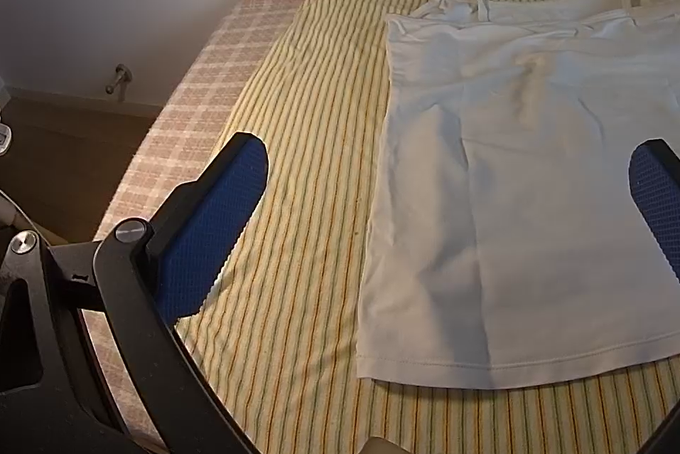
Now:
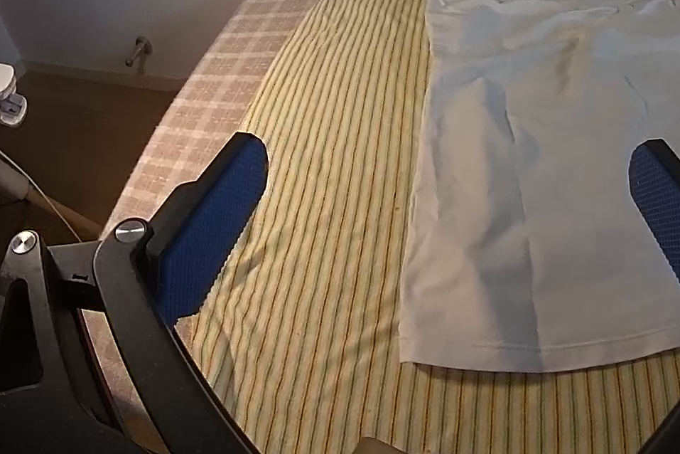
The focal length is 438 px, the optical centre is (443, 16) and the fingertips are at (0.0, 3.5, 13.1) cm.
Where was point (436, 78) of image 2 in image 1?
[394, 107]
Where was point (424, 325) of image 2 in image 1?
[380, 343]
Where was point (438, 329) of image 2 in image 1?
[393, 348]
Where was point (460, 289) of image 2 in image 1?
[413, 310]
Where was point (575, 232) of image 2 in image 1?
[526, 255]
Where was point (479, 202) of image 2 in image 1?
[431, 228]
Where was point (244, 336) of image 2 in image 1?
[216, 354]
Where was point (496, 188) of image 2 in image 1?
[448, 214]
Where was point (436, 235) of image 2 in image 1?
[390, 259]
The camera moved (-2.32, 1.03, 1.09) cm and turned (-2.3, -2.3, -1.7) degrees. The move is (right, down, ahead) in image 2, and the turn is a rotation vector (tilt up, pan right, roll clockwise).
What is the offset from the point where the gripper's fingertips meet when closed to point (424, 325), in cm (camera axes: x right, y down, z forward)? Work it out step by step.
Same point in image 1: (380, 343)
Lens distortion: too large to triangulate
Depth by eye ≈ 19.4 cm
Right of the camera ≈ -1.0 cm
Down from the camera ≈ 16.7 cm
From the fingertips = (right, down, depth) - fingertips = (-1.0, 16.7, 19.4) - (0.0, 3.5, 13.1) = (-1.0, 13.2, 6.3) cm
Between the fingers? no
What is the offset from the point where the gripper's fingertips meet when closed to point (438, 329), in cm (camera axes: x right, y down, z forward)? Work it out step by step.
Same point in image 1: (393, 348)
Lens distortion: too large to triangulate
Depth by eye ≈ 19.2 cm
Right of the camera ≈ -0.3 cm
Down from the camera ≈ 16.9 cm
From the fingertips = (right, down, depth) - fingertips = (-0.3, 16.9, 19.2) - (0.0, 3.5, 13.1) = (-0.3, 13.4, 6.1) cm
Between the fingers? no
